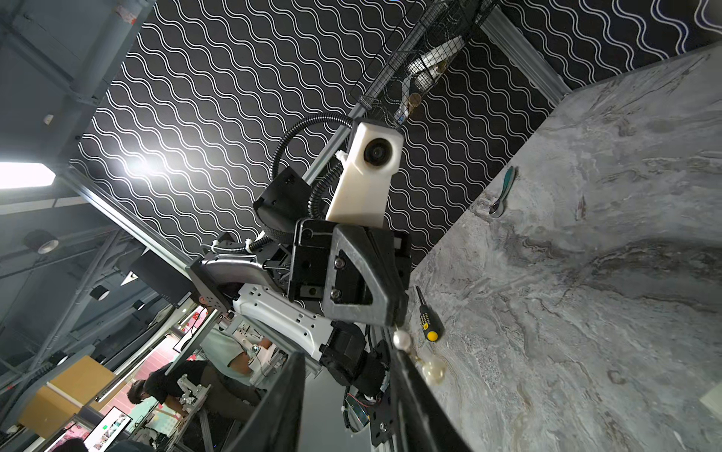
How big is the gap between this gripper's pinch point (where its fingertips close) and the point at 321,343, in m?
0.405

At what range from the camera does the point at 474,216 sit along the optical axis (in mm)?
647

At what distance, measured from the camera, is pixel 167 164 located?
2.366 feet

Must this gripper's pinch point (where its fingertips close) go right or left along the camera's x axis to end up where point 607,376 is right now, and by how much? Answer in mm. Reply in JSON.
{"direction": "right", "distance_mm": 255}

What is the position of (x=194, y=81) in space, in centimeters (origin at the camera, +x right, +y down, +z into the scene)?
(-42.0, -35.2, 67.9)

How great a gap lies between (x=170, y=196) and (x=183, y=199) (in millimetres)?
37

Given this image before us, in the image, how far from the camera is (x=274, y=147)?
71.5 centimetres

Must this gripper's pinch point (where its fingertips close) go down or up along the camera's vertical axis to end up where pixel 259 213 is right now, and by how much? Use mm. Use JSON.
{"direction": "up", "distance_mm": 59}

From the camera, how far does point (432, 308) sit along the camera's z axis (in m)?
0.551

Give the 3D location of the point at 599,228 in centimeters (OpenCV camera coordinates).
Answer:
(34.7, 1.0, 35.0)

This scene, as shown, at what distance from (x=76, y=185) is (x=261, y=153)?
518 mm

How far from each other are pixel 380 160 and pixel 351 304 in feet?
0.330

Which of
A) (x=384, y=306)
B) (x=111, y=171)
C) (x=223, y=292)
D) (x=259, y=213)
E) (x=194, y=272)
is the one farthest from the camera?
(x=111, y=171)

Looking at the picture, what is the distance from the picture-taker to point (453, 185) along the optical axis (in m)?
0.759

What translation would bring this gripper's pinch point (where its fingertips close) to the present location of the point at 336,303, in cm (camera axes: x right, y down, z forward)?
(-1.0, 0.3, 8.1)

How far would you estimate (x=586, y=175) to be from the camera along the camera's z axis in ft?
1.399

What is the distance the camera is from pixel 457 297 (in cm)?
50.8

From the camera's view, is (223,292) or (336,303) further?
(223,292)

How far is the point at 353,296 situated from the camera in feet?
0.581

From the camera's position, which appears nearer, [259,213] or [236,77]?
[259,213]

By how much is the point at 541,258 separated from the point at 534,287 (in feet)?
0.165

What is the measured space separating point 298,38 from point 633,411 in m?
0.839

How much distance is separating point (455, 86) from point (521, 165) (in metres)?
0.271

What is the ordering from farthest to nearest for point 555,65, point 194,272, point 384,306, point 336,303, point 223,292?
point 555,65
point 223,292
point 194,272
point 336,303
point 384,306

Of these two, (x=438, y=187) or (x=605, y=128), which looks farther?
(x=438, y=187)

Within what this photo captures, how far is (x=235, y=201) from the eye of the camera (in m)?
0.746

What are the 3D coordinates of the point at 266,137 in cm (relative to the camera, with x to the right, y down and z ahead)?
(-23.6, -22.0, 70.9)
